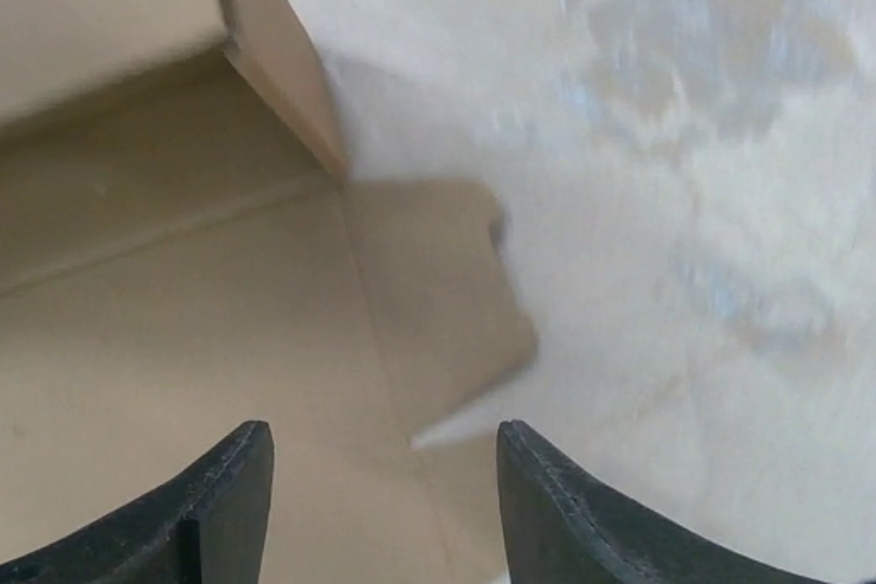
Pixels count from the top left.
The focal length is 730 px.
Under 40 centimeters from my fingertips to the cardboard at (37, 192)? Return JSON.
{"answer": true}
